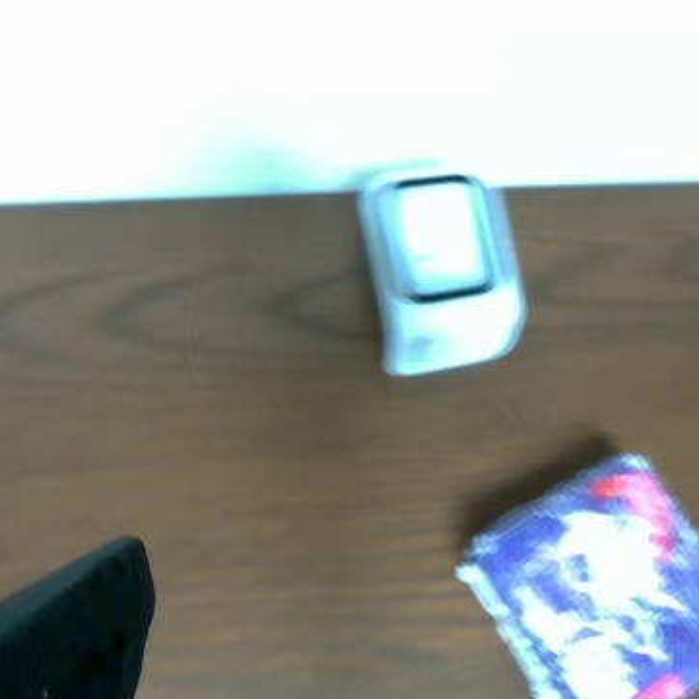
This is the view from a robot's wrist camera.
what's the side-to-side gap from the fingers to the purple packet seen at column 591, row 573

Roughly 8.5 cm to the right for the purple packet seen at column 591, row 573.

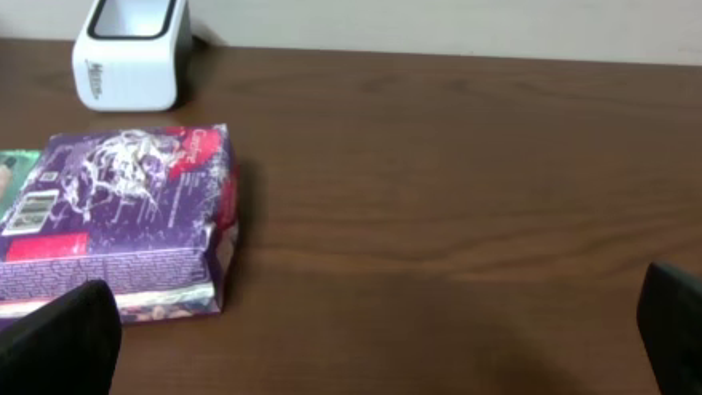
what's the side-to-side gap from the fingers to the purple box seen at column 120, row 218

Roughly 12.9 cm to the left for the purple box seen at column 120, row 218.

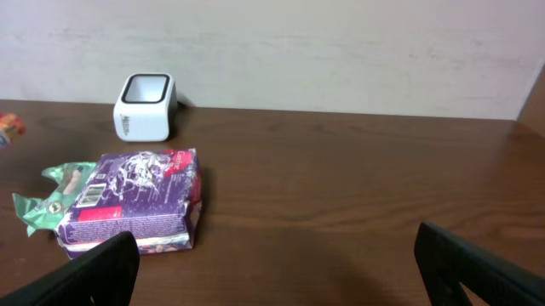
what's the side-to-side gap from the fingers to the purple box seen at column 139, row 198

Roughly 12.9 cm to the left for the purple box seen at column 139, row 198.

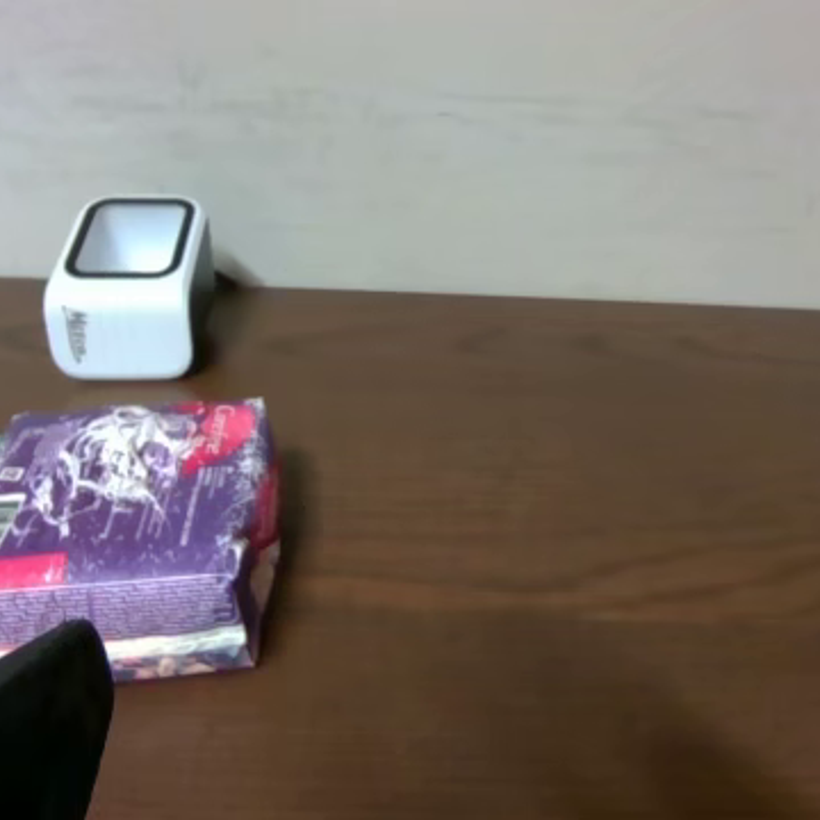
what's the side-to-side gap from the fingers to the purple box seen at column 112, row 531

Roughly 12.9 cm to the left for the purple box seen at column 112, row 531.

